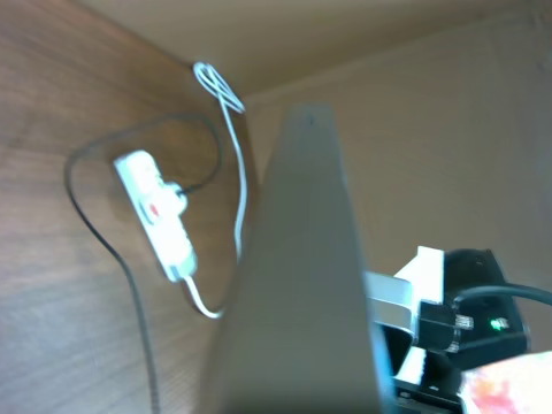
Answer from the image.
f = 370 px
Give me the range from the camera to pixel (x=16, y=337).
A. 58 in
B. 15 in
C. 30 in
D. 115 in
B

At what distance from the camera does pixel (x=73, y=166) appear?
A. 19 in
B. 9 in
A

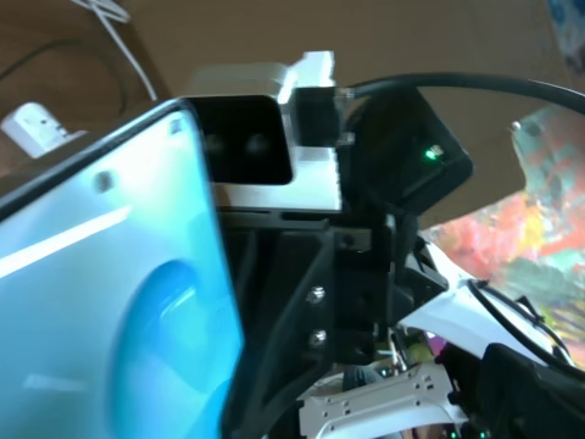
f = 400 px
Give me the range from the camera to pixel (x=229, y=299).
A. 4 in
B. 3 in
A

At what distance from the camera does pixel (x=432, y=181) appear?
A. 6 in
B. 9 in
B

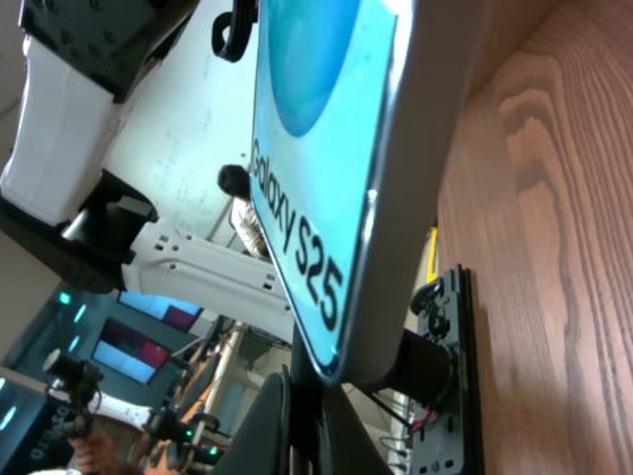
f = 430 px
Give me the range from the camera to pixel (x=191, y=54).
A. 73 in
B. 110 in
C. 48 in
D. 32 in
B

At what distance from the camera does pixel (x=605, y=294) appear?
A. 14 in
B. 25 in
A

